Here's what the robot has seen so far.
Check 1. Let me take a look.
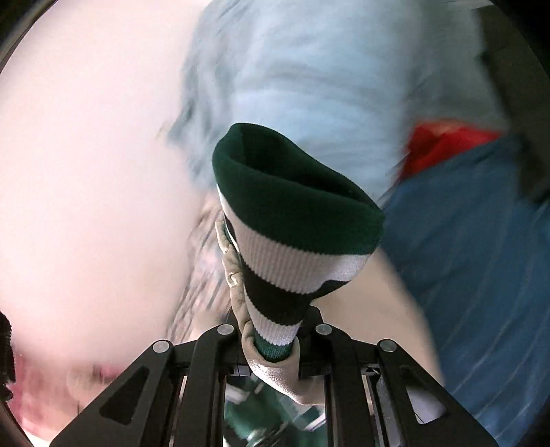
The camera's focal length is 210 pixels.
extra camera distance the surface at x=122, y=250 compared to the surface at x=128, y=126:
18.5 centimetres
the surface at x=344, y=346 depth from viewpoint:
6.9 centimetres
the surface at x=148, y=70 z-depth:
56.7 centimetres
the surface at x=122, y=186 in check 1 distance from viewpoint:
72.8 centimetres
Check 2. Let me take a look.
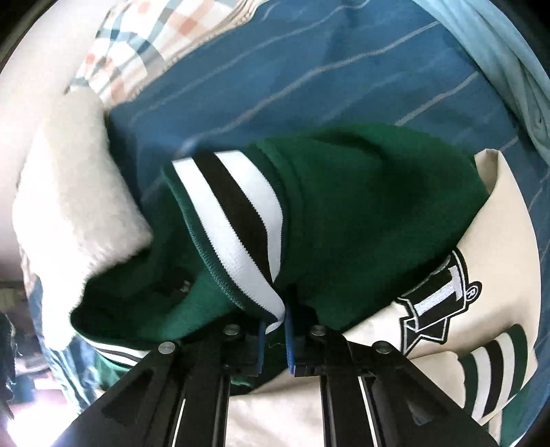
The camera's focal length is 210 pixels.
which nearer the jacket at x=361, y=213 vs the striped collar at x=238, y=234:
the striped collar
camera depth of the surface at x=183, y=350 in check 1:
6.7 centimetres
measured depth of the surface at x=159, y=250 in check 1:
90.9 centimetres
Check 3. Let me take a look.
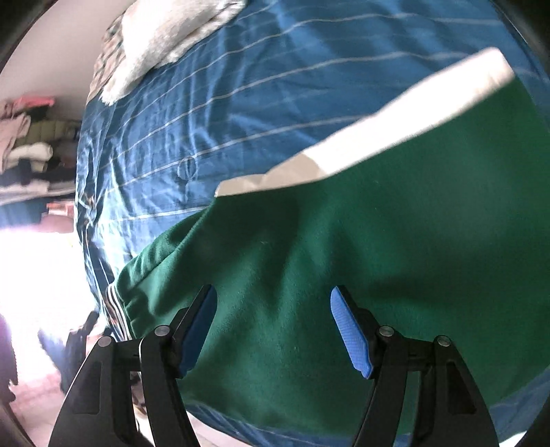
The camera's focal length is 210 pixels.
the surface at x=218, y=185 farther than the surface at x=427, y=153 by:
9.1 centimetres
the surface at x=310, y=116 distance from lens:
16.3 centimetres
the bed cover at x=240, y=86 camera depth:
18.9 centimetres
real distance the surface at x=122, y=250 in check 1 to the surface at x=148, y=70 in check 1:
82.7 centimetres
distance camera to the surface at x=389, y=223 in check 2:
11.0 centimetres
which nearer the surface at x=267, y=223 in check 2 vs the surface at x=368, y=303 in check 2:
the surface at x=267, y=223 in check 2
